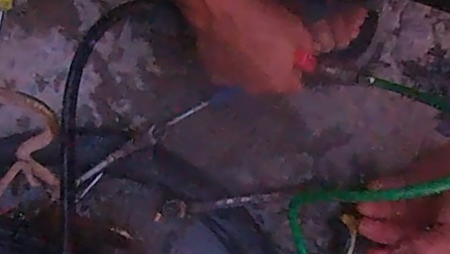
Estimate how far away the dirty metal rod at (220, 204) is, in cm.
50.0
